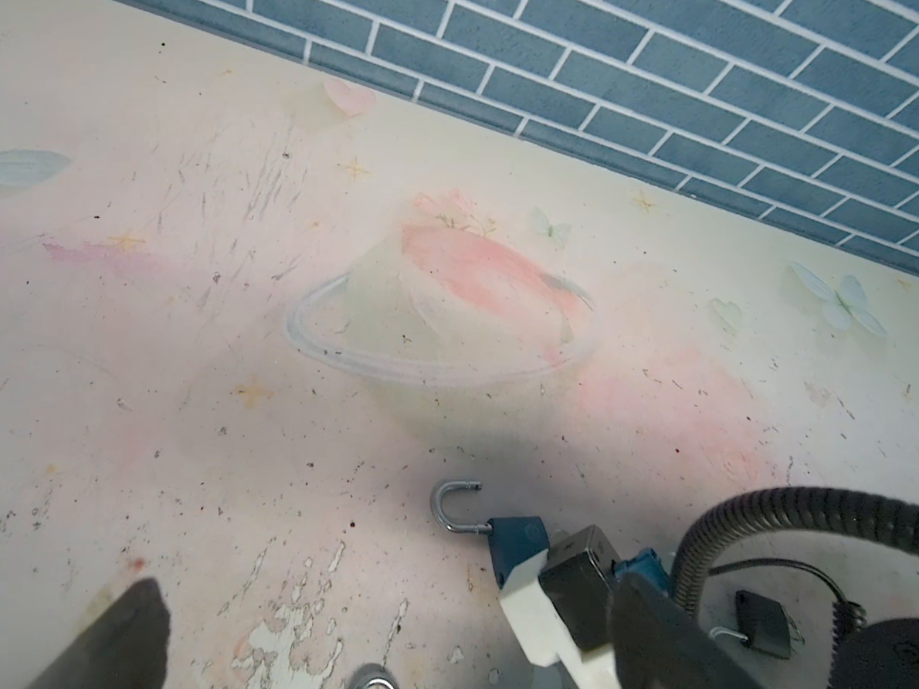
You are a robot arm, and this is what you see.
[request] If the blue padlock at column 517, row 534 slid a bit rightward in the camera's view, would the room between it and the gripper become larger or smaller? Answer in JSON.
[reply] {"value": "larger"}
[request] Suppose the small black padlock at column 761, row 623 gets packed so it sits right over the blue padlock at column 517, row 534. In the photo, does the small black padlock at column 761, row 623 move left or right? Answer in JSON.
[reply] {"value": "left"}
